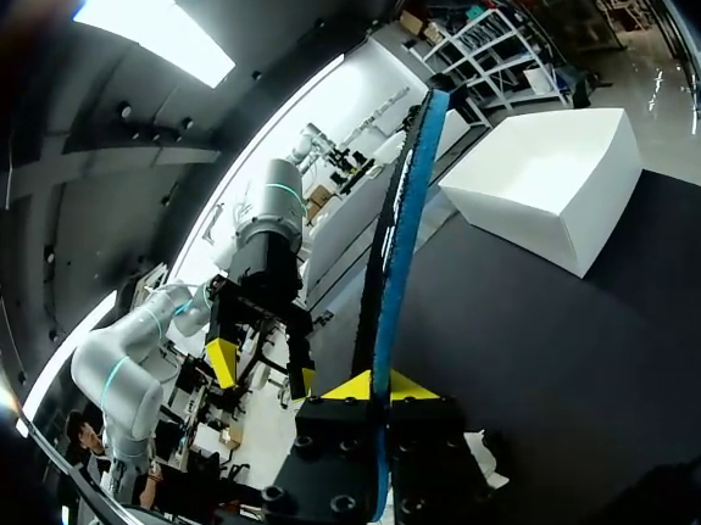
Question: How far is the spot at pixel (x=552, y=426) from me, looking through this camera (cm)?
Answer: 18.8 centimeters

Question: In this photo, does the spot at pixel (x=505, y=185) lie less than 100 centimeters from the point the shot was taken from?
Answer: yes

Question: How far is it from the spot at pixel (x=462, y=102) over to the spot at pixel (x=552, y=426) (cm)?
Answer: 362.3 centimeters

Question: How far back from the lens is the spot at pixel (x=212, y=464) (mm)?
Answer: 2122 millimeters

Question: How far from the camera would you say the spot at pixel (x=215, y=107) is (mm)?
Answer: 3211 millimeters

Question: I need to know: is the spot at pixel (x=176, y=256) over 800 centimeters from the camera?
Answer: no

